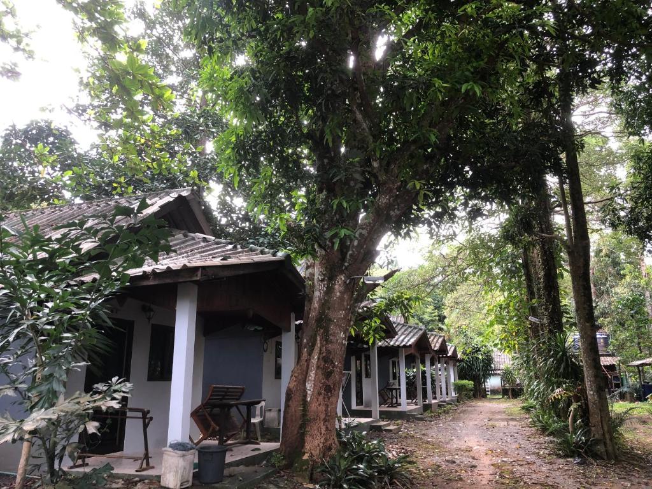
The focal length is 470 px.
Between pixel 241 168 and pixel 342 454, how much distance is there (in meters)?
4.93

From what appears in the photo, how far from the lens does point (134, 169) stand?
6496mm

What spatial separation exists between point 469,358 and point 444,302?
4472 mm

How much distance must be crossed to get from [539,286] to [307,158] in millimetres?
8605

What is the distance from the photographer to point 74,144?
13.1 m

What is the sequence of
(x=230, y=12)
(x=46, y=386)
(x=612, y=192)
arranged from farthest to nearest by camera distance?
(x=612, y=192) → (x=230, y=12) → (x=46, y=386)

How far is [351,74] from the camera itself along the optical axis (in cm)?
685

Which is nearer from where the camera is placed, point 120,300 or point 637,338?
point 120,300

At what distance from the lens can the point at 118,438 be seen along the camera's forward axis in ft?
25.3

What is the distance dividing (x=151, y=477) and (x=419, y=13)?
743cm

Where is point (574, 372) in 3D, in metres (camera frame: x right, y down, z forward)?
(5.67, 2.91, 10.63)

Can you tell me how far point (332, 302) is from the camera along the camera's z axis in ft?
23.9

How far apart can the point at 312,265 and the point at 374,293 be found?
6.26 feet

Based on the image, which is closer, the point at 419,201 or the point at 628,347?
the point at 419,201

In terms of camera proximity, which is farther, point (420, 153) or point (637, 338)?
point (637, 338)

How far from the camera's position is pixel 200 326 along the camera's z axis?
352 inches

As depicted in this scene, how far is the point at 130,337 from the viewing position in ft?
26.5

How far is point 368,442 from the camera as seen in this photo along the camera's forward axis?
25.1ft

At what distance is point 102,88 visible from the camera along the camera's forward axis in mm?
5672

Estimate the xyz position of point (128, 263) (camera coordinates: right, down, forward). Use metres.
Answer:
(-1.73, 0.16, 4.10)

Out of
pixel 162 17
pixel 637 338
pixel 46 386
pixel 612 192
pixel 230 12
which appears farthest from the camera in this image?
pixel 637 338

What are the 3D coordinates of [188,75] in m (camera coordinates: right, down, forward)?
(-4.59, -5.65, 15.61)

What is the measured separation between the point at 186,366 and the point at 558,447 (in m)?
7.70
